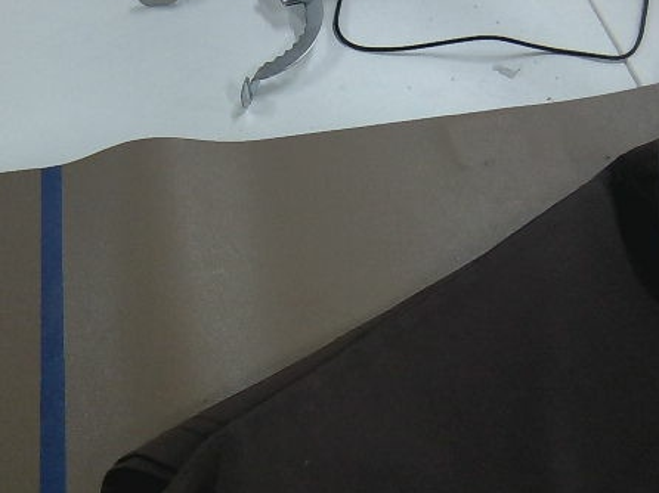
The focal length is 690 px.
Question: Tell me the distance from the viewpoint to the spot at pixel (628, 359). Answer in centimeters. Format: JSON
Answer: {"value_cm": 29.9}

Question: Give me the depth of the spot at pixel (633, 19). Answer in centimeters. Format: JSON
Answer: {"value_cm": 57.5}

Question: From the camera, how far is the spot at pixel (253, 486)? Answer in centimeters. Format: JSON
Answer: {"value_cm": 26.1}

